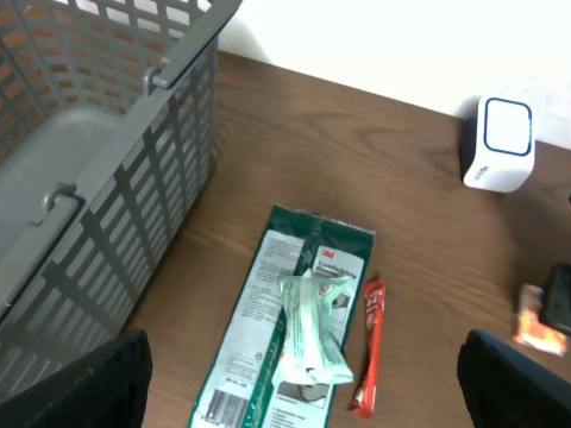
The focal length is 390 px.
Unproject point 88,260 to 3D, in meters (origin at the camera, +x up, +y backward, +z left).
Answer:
(-0.031, -0.260, 0.130)

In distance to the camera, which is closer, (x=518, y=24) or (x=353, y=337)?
(x=353, y=337)

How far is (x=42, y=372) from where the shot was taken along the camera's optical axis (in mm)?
261

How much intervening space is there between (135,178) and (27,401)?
0.758ft

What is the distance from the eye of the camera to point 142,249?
35.8cm

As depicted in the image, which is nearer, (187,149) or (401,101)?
(187,149)

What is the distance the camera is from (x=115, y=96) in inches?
20.42

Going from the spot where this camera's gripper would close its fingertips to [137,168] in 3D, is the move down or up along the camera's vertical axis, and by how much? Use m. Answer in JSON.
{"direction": "up", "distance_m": 0.066}

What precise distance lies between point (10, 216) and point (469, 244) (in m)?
0.59

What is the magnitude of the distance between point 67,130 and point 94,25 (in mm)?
173

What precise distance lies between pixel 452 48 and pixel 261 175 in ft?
1.11

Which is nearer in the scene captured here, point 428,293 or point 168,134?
point 168,134

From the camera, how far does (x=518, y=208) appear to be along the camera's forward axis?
56.8cm

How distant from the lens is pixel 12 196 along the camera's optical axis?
48.3 cm

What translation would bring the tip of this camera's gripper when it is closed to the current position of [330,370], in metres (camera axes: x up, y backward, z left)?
(-0.125, -0.295, -0.043)

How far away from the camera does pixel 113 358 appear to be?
0.08 metres

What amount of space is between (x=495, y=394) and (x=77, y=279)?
253mm

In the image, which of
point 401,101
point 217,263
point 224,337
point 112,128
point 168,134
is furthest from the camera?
point 401,101

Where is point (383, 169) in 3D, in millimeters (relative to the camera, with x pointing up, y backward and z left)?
(68, -581, -149)

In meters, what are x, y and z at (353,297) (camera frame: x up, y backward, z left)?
(-0.102, -0.466, -0.083)

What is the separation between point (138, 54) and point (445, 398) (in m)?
0.52

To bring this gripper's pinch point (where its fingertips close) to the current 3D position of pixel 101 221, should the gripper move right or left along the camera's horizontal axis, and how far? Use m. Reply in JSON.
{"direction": "left", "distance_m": 0.126}

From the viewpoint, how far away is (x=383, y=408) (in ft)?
1.36

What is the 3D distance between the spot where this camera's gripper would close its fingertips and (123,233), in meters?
0.24

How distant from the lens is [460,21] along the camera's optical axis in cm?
52.3

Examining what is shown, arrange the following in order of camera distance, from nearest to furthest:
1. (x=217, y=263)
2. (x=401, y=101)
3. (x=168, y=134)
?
(x=168, y=134) < (x=217, y=263) < (x=401, y=101)

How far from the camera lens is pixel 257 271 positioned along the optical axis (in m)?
0.47
